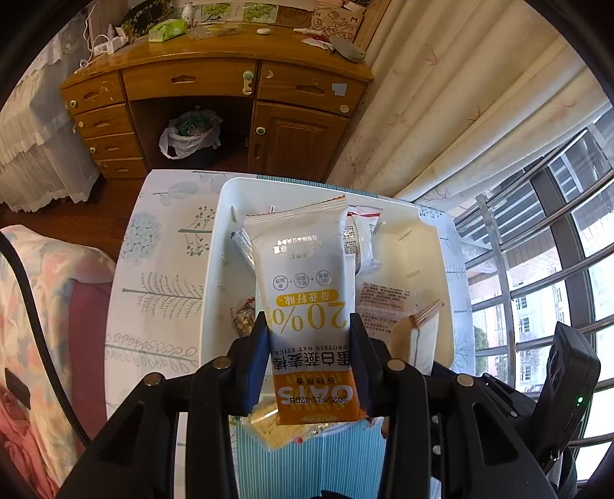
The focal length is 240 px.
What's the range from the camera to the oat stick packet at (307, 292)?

about 10.4 centimetres

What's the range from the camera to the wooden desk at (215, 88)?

about 56.2 centimetres

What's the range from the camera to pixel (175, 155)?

about 92.2 centimetres

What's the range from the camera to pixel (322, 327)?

about 10.3 centimetres

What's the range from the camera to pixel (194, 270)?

about 30.4 centimetres

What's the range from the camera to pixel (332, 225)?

about 10.7 centimetres

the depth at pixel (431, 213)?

about 45.8 centimetres

